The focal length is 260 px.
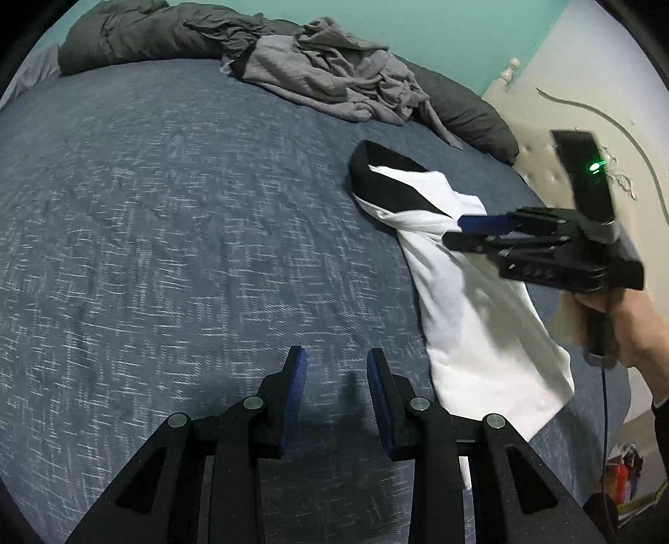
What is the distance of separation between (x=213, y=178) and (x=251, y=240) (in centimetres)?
7.5

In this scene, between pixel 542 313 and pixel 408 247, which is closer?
pixel 408 247

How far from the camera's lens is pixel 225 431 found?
6.1 centimetres

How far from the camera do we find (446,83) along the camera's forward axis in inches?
25.90

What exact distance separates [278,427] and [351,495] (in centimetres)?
8.9

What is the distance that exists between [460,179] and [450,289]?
40.4 centimetres

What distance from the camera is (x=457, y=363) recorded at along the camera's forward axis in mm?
178

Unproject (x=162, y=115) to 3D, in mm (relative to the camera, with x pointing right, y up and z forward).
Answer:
(-212, 208, 212)

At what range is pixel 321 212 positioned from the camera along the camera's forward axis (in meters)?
0.213

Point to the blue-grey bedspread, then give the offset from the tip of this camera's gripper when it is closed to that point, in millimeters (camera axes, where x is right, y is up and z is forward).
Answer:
(167,234), offset (-109, 67, 11)

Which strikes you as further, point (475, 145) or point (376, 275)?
point (475, 145)

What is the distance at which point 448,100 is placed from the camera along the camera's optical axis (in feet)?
2.143

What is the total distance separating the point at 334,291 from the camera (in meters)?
0.178

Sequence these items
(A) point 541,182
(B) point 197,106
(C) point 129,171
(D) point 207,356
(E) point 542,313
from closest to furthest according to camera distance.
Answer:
(D) point 207,356 < (C) point 129,171 < (B) point 197,106 < (E) point 542,313 < (A) point 541,182

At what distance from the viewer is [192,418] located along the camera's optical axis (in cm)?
10.2

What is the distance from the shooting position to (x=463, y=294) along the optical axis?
19.4cm

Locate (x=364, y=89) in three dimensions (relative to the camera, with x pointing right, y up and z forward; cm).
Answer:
(6.8, 43.4, 45.2)

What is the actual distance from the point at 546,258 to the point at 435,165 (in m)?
0.404
